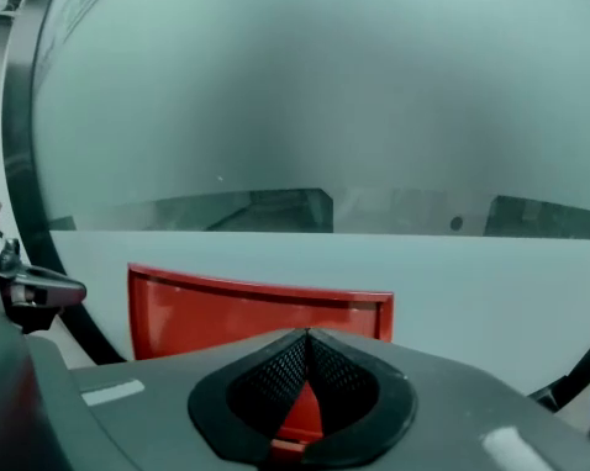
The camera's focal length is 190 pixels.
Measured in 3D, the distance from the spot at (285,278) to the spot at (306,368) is 121 mm.
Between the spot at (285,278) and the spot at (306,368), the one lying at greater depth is the spot at (285,278).
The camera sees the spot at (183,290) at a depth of 244 mm.
